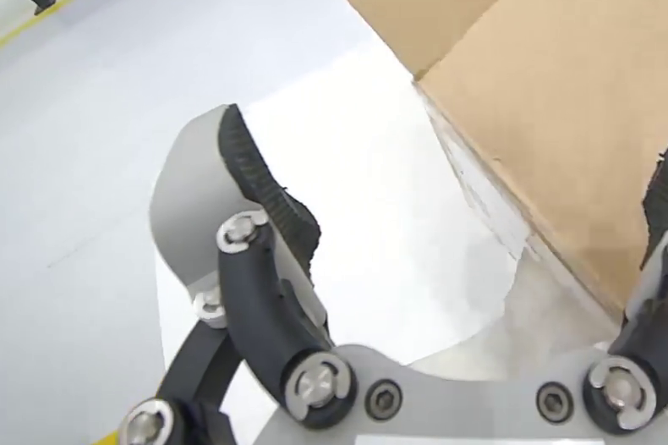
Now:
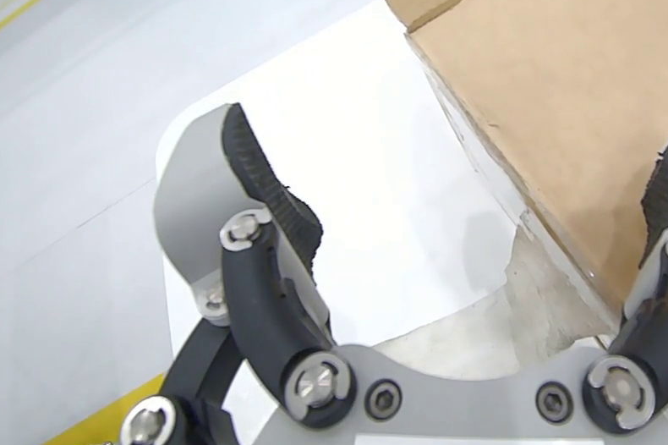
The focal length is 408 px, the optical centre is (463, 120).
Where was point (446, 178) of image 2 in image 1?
[443, 212]
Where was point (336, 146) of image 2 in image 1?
[335, 182]
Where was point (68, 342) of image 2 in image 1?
[39, 386]
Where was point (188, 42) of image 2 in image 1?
[174, 76]
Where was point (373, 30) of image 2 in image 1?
[370, 70]
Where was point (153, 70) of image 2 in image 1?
[136, 104]
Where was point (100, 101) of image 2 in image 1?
[80, 135]
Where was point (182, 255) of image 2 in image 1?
on the gripper
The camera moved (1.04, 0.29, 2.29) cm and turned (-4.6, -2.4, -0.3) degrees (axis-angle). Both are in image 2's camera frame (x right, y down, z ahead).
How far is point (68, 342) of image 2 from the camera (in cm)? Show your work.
In image 1: (39, 386)
Lens distortion: too large to triangulate
Depth by eye ≈ 103.7 cm
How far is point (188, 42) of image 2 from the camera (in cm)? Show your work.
In image 1: (174, 76)
Lens distortion: too large to triangulate
Depth by eye ≈ 153.3 cm
